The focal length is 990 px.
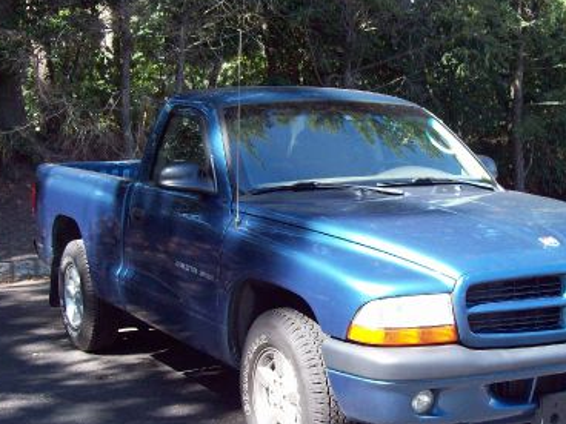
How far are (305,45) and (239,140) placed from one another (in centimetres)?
875

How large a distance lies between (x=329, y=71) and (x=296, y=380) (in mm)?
9939

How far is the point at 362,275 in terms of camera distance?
163 inches

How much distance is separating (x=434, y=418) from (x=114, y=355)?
11.7ft

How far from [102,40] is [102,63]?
1.95 ft

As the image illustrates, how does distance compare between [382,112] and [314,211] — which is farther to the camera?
[382,112]

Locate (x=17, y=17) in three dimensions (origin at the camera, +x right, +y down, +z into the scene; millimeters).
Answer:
(-3296, -2422, 12646)

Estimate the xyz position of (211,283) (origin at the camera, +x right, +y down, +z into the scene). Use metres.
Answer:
(-0.37, 0.37, 5.15)

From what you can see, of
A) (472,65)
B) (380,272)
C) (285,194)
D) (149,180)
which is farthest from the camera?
(472,65)

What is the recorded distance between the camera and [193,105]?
19.7ft

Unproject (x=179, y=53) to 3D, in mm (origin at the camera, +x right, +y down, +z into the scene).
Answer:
(-1248, -1922, 12130)

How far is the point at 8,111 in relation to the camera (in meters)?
13.5

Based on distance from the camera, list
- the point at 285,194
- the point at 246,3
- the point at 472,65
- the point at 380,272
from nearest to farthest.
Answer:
1. the point at 380,272
2. the point at 285,194
3. the point at 246,3
4. the point at 472,65

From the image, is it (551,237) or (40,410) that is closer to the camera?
(551,237)

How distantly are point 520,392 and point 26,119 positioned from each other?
10.5 meters

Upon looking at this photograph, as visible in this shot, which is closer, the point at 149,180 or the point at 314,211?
the point at 314,211

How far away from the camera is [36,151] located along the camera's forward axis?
501 inches

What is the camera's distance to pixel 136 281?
20.0ft

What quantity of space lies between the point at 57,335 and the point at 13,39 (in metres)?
5.21

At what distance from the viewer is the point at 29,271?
34.8 feet

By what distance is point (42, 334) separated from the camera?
7836mm

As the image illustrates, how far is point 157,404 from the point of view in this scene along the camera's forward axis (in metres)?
5.92

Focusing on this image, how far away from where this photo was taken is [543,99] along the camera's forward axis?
15.1 metres
